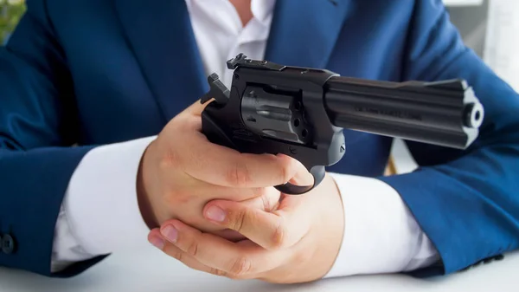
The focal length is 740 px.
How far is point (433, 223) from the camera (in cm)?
58.2
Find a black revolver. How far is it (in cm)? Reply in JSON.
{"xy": [328, 111], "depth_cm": 43.6}
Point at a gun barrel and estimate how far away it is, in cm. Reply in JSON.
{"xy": [406, 109], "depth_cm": 40.2}
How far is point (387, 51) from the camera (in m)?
0.721
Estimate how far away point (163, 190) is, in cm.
52.6
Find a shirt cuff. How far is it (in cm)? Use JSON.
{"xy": [103, 204], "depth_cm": 57.7}
